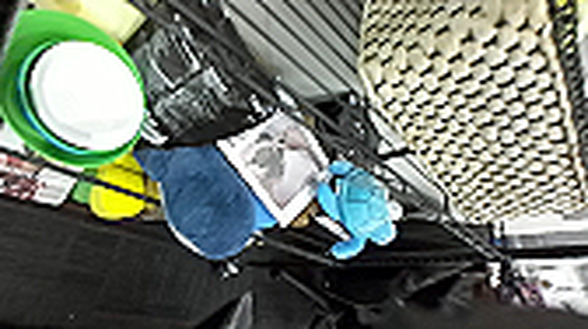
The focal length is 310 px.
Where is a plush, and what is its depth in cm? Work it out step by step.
Position in the image: (218, 215)
Edge pixels: (162, 150), (242, 248)
Apparent size = sqrt((242 - 162)^2 + (248 - 150)^2) = 127 px
Actual size ≈ 23.5 cm
Depth = focal length * actual size / apparent size = 310 * 23.5 / 127 = 57.4 cm
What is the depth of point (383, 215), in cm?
66.8
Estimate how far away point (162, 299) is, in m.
1.15
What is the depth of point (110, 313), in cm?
100.9
